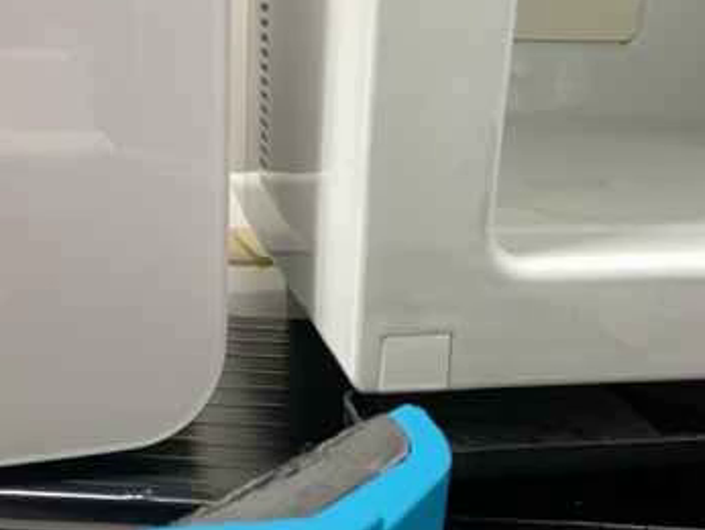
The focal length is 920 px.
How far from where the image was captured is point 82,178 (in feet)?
0.82

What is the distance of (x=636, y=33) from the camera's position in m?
0.52

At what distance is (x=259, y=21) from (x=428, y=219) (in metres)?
0.15

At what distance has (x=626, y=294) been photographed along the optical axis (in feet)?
0.83

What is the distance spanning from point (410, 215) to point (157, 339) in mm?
88

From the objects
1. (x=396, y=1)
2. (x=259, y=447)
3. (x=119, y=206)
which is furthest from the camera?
(x=259, y=447)

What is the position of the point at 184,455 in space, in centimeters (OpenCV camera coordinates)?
(-5.6, 6.3, 30.0)

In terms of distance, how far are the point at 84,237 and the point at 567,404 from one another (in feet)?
0.48

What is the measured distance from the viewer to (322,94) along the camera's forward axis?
264 mm

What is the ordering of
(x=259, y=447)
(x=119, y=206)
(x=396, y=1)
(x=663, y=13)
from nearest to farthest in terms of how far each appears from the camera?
(x=396, y=1)
(x=119, y=206)
(x=259, y=447)
(x=663, y=13)

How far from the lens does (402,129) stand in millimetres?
230

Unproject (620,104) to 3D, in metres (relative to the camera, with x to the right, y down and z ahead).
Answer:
(0.149, -0.089, 0.534)

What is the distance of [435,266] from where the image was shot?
9.51 inches

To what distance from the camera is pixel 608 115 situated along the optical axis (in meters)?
0.53

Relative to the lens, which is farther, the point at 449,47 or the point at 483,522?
the point at 483,522

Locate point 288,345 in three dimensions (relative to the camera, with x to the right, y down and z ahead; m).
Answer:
(-0.027, 0.034, 0.387)

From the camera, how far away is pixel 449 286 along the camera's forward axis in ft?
0.80

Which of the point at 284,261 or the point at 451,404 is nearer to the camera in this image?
the point at 451,404

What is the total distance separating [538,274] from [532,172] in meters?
0.15

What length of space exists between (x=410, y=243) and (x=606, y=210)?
0.354ft

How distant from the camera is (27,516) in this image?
0.910ft

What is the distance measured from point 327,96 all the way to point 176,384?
0.10 meters
